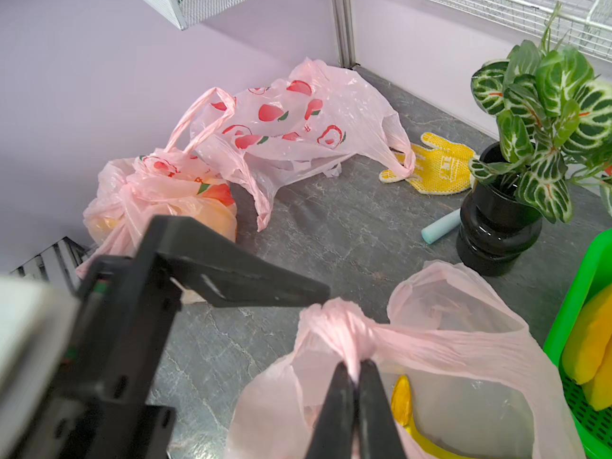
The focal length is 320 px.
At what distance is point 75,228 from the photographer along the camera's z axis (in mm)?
671

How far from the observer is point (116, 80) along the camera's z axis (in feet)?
1.82

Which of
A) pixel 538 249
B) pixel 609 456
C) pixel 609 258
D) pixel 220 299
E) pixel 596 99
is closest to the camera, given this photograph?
pixel 220 299

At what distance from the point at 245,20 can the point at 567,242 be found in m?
0.69

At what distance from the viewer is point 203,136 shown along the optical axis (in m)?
0.47

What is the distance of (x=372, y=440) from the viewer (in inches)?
2.65

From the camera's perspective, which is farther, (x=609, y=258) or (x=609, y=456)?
(x=609, y=258)

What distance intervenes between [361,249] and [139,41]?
482 mm

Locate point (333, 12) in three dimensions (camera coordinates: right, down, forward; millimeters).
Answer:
(68, -488, 727)

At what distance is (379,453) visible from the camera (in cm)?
6.4

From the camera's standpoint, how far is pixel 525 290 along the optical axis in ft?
1.43

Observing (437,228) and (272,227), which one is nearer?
(437,228)

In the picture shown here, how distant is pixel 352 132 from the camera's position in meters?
0.60

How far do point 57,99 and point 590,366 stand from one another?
78.2cm

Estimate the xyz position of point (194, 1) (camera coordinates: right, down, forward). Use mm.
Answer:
(-142, -277, 416)

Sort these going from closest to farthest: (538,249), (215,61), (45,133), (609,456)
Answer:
1. (609,456)
2. (538,249)
3. (45,133)
4. (215,61)

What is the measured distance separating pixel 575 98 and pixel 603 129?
0.04 meters

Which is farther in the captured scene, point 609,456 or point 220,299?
point 609,456

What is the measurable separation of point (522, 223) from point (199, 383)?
1.533 ft

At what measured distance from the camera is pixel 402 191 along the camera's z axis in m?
0.56

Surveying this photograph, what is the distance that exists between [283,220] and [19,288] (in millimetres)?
523

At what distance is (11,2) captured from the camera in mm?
436

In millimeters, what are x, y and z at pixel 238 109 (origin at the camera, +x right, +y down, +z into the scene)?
(-141, -242, 692)
